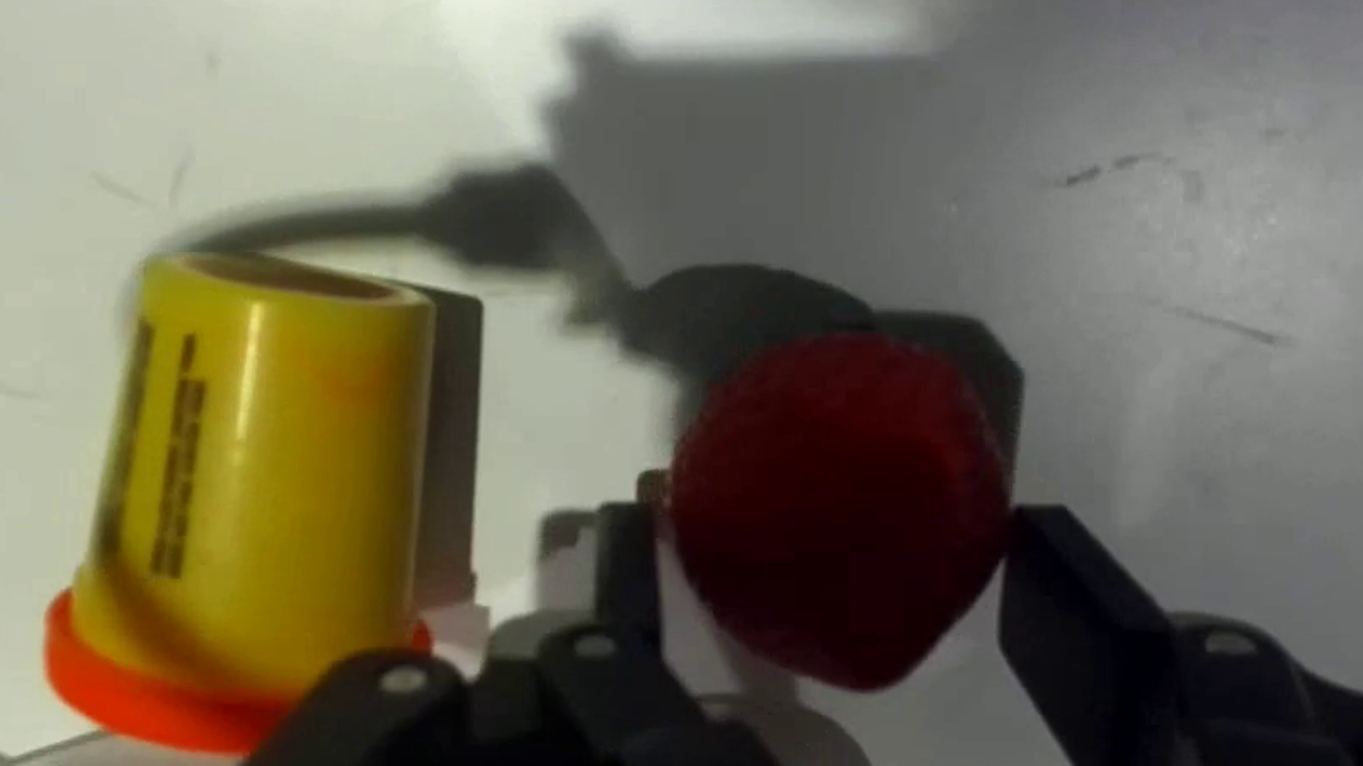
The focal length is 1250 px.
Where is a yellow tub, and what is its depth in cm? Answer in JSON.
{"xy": [264, 468], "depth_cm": 15.1}
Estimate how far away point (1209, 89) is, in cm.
17.0
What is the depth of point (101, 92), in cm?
17.8
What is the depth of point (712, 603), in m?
0.161
